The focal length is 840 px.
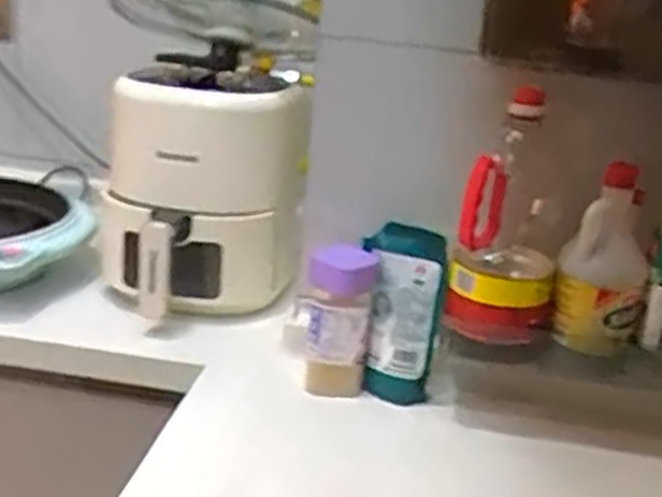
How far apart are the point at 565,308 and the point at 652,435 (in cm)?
16.8

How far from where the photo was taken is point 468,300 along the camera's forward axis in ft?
2.777

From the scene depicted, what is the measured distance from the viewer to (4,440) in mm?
1066

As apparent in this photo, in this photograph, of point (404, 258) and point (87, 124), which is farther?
point (87, 124)

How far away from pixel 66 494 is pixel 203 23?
61.8cm

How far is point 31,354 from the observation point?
1.033 m

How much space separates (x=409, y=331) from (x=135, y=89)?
0.463m

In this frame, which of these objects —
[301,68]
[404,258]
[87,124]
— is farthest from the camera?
[87,124]

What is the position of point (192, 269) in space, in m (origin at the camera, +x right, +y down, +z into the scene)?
(-0.174, 0.026, 1.060)

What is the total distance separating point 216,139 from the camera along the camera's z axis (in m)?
1.018

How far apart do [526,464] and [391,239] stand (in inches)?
10.54

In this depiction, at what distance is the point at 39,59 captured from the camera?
1384mm

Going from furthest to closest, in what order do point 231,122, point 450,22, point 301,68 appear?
point 301,68, point 231,122, point 450,22

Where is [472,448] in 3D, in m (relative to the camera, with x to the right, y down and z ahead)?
(0.145, 0.205, 0.862)

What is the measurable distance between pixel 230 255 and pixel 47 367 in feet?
0.851

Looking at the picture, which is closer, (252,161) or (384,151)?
(384,151)

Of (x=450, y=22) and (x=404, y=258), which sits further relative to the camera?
(x=404, y=258)

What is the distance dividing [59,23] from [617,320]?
100.7cm

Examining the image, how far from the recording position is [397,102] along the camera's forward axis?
889mm

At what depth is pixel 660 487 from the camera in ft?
2.588

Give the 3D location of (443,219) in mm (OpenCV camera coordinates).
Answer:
(115, -29, 861)

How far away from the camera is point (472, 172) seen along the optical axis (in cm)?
82.5

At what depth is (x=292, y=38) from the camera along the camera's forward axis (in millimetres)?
1218
